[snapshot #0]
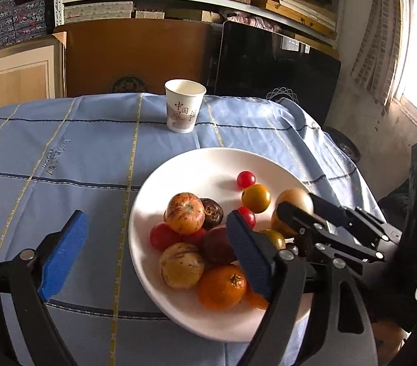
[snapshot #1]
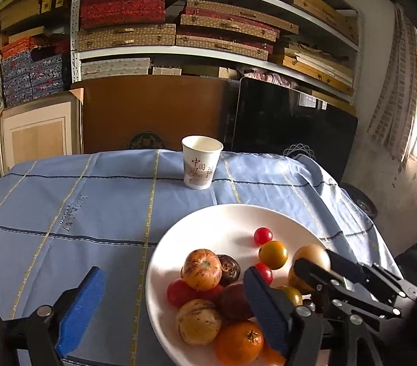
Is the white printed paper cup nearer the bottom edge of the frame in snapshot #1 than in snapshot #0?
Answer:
yes
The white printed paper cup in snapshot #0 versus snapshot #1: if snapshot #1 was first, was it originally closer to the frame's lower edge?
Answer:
yes
